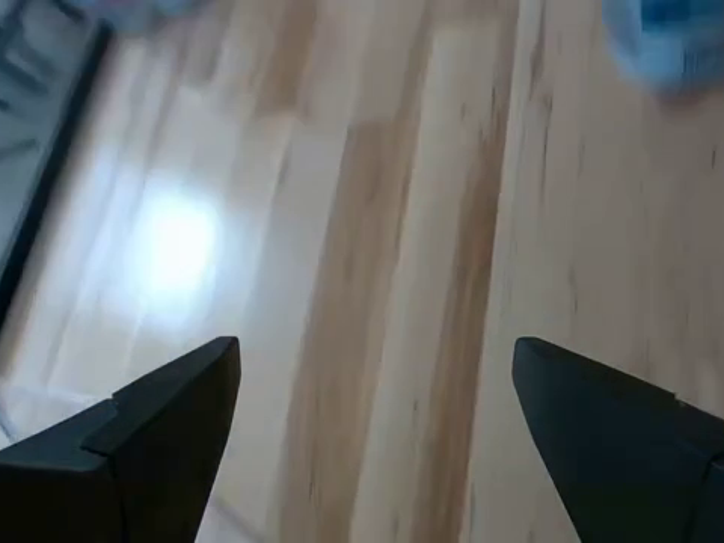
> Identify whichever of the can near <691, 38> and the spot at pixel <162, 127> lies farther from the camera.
spot at pixel <162, 127>
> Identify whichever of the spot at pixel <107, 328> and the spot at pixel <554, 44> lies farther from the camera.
spot at pixel <107, 328>
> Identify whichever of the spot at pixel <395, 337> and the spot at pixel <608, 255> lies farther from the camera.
spot at pixel <395, 337>
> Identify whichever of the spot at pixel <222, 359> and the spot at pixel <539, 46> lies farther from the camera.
spot at pixel <539, 46>
